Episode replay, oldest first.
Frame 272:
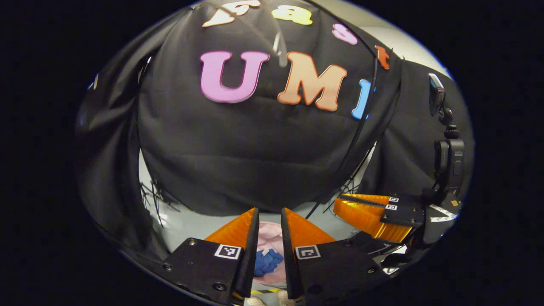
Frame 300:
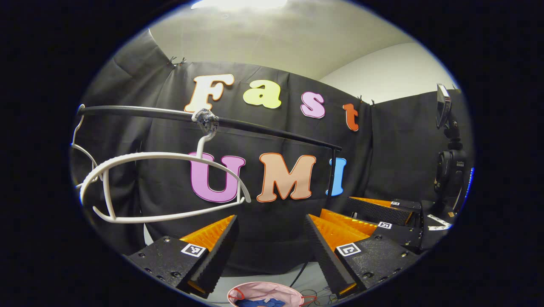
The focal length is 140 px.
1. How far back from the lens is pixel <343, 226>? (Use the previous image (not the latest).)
Roughly 37.4 inches.
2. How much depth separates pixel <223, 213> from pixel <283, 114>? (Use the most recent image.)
Estimated 4.6 inches.
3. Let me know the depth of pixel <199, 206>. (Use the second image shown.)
The camera is 23.8 inches from pixel <199, 206>.
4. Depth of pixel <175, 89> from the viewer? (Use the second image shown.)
Approximately 22.9 inches.
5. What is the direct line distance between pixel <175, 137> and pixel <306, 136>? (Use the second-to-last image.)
roughly 26.0 inches
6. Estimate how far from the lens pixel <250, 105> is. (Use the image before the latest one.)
Its depth is about 21.3 inches.
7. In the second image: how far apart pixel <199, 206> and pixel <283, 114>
About 29.1 inches apart.
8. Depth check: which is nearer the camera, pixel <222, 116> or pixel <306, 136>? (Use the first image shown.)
Pixel <222, 116> is nearer.
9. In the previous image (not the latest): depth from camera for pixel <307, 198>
The depth is 34.9 inches.
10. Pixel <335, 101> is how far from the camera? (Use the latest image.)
Depth: 33.1 inches.
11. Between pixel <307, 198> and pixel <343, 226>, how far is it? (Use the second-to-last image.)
Somewhere around 21.8 inches.
